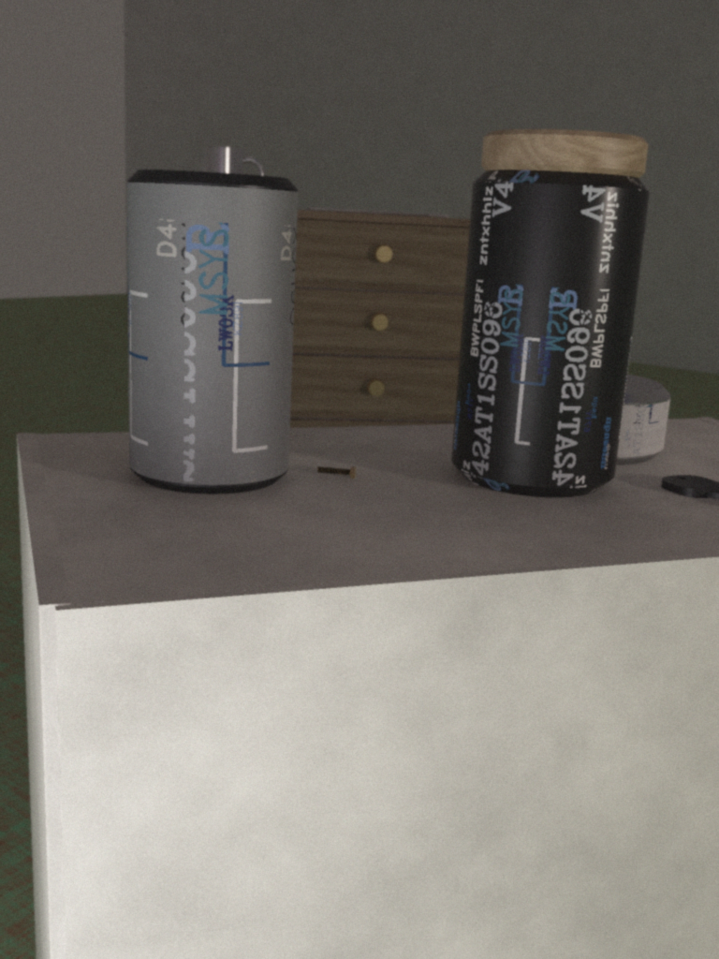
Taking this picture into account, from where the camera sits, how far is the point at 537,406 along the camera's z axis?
40.3cm

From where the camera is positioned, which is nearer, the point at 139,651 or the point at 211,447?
the point at 139,651

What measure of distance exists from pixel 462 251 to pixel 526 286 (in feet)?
3.939

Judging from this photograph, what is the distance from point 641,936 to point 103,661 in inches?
9.70

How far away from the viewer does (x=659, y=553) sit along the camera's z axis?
1.162 ft

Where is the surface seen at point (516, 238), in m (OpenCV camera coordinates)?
(0.061, -0.094, 0.391)

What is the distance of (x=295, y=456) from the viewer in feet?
1.523

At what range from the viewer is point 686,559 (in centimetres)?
35.0

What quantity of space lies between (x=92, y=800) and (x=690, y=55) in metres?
3.976

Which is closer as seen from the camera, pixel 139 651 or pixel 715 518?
pixel 139 651

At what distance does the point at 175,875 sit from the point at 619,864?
0.555ft

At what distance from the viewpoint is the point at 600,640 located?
0.346 metres

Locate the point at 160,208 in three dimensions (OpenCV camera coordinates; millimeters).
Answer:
(-73, -99, 368)

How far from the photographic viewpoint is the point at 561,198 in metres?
0.382

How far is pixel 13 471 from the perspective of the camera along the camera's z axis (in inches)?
77.44

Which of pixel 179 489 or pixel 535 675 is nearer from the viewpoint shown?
pixel 535 675

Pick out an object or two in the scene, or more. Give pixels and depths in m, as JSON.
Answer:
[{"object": "key", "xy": [691, 486], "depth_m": 0.434}, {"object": "can", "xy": [210, 329], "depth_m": 0.376}]

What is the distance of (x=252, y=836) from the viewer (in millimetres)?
319
